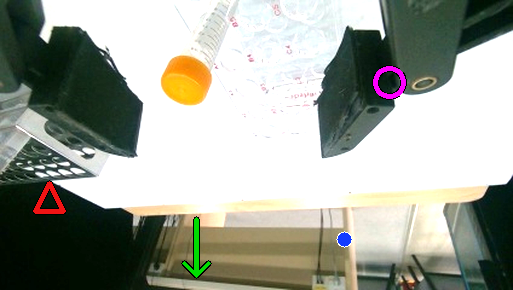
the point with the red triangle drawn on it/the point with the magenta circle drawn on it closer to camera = point with the magenta circle drawn on it
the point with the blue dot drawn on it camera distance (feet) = 4.9
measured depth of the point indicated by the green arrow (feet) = 5.3
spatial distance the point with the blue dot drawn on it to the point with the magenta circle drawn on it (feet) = 5.2
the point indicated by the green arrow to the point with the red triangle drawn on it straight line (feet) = 3.1
